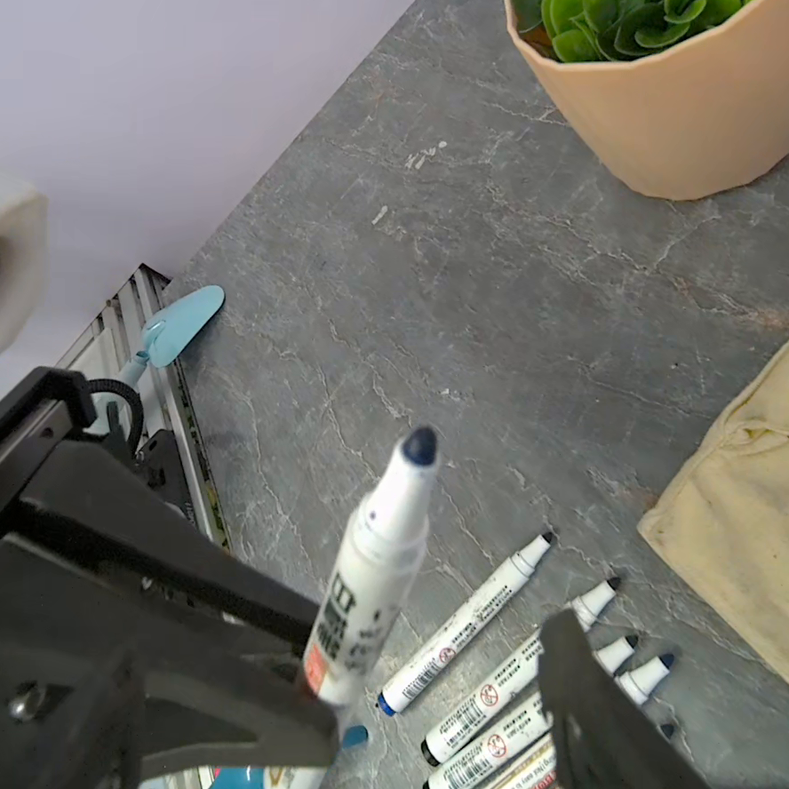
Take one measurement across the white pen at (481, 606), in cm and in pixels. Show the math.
True size ≈ 12.9 cm
Endpoints: (382, 709), (552, 533)
Size in the image = sqrt((552 - 382)^2 + (709 - 533)^2) = 245 px
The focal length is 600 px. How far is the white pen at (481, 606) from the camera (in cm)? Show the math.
Distance from the camera = focal length * true size / size in the image = 600 * 12.9 / 245 = 31.6 cm
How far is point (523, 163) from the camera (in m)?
0.408
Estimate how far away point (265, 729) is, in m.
0.121
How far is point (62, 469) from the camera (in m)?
0.145
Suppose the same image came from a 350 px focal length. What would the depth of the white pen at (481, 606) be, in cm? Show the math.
Distance from the camera = focal length * true size / size in the image = 350 * 12.9 / 245 = 18.4 cm
